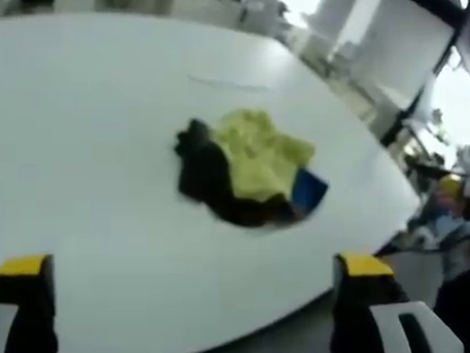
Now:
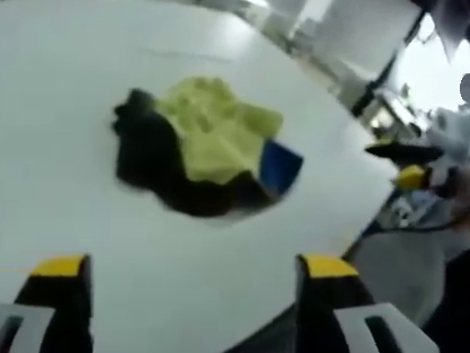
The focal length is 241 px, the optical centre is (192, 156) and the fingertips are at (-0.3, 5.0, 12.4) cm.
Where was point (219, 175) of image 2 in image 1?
[259, 194]
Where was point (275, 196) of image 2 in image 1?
[302, 215]
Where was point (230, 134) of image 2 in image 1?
[269, 161]
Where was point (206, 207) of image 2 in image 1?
[247, 218]
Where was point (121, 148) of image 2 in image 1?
[183, 168]
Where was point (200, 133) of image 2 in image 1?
[245, 159]
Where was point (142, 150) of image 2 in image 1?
[204, 174]
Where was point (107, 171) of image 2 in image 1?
[169, 188]
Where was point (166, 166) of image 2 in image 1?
[221, 186]
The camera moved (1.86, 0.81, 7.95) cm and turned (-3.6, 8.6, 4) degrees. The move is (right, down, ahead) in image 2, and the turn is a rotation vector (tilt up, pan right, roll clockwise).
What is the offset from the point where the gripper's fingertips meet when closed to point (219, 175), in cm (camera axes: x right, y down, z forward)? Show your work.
In image 1: (259, 194)
Lens distortion: small
Without the rotation = (259, 194) rotated by (3.6, -8.6, -4) degrees = (223, 174)
Parallax in x = 223 − 219 = 4 px, too small to triangulate
Depth ≈ 29.2 cm
Right of the camera = (x − centre x) × depth / focal length = (219 − 192) × 29.2 / 241 = 3.3 cm
Down from the camera = (y − centre y) × depth / focal length = (175 − 156) × 29.2 / 241 = 2.3 cm
From the fingertips = (right, down, depth) − fingertips = (3.3, 2.3, 29.2) − (-0.3, 5.0, 12.4) = (3.6, -2.7, 16.8) cm
Between the fingers? no
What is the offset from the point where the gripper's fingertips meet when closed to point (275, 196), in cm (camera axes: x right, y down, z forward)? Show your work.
In image 1: (302, 215)
Lens distortion: too large to triangulate
Depth ≈ 34.1 cm
Right of the camera ≈ 12.5 cm
Down from the camera ≈ 6.0 cm
From the fingertips = (right, down, depth) − fingertips = (12.5, 6.0, 34.1) − (-0.3, 5.0, 12.4) = (12.8, 1.0, 21.7) cm
Between the fingers? no
